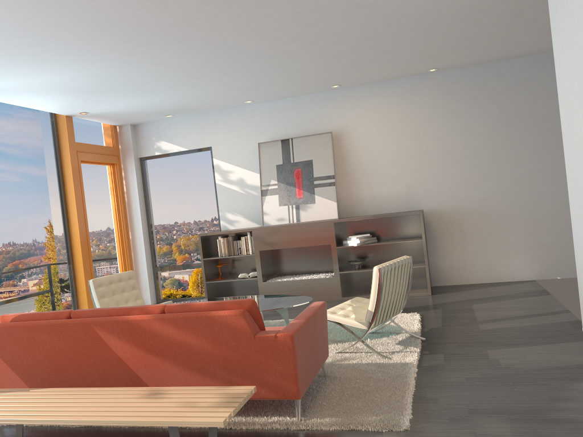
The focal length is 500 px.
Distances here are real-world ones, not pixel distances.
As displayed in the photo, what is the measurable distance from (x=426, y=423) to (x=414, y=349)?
1394mm

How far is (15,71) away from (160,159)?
3611 millimetres

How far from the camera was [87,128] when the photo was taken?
811 centimetres

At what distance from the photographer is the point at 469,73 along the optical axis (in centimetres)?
728

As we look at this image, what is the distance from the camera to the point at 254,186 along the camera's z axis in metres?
8.25

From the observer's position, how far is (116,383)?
140 inches

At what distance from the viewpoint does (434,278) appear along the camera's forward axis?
7.54 metres

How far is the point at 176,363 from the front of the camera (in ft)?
11.1

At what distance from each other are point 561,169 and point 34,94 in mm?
7003

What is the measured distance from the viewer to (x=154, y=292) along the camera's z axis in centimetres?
886

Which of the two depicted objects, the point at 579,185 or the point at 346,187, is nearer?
the point at 579,185

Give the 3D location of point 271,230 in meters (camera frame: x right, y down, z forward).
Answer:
(-0.30, 0.24, 7.49)

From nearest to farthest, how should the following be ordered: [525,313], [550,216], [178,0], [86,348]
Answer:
[86,348] → [178,0] → [525,313] → [550,216]

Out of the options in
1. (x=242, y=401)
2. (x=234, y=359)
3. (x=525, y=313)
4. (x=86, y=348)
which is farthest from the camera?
(x=525, y=313)

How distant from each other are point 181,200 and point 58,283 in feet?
7.84

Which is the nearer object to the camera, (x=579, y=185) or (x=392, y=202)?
(x=579, y=185)

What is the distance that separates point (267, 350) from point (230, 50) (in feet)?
11.3

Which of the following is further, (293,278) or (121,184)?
(121,184)

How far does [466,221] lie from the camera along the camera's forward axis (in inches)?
290

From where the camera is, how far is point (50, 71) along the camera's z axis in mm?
5400

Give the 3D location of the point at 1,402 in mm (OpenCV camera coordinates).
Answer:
(-1906, 1235, 3317)

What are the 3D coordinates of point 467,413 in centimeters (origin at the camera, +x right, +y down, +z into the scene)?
(110, 125, 316)

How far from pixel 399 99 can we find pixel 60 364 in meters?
5.84
